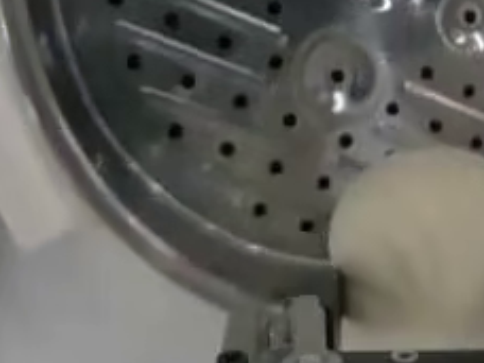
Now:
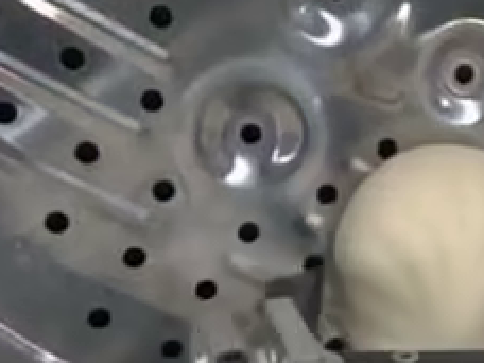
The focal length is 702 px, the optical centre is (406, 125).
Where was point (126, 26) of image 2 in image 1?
[254, 17]
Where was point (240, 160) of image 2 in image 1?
[334, 93]
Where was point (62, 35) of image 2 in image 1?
[217, 28]
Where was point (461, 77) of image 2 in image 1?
[469, 18]
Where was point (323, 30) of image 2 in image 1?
[376, 1]
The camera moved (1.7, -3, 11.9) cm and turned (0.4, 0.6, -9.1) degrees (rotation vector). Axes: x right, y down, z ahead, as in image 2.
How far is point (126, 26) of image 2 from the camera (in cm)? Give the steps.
Same point in image 1: (254, 17)
Lens distortion: small
Without the rotation = (254, 17) rotated by (-0.4, -0.6, 9.1) degrees = (265, -2)
Parallax in x = 265 - 126 = 139 px
Pixels from centre = 265 - 406 = -141 px
Depth = (focal length * move right - pixels from centre * move ahead) / parallax = (702 * 1.7 - (-141) * 11.9) / 139 = (1193.4 - (-1677.9)) / 139 = 2871.3 / 139 = 20.7 cm
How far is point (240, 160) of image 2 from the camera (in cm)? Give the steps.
Same point in image 1: (334, 93)
Lens distortion: small
Without the rotation = (334, 93) rotated by (-0.4, -0.6, 9.1) degrees = (332, 86)
Parallax in x = 332 - 240 = 92 px
Pixels from centre = 332 - 406 = -74 px
Depth = (focal length * move right - pixels from centre * move ahead) / parallax = (702 * 1.7 - (-74) * 11.9) / 92 = (1193.4 - (-880.6)) / 92 = 2074 / 92 = 22.5 cm
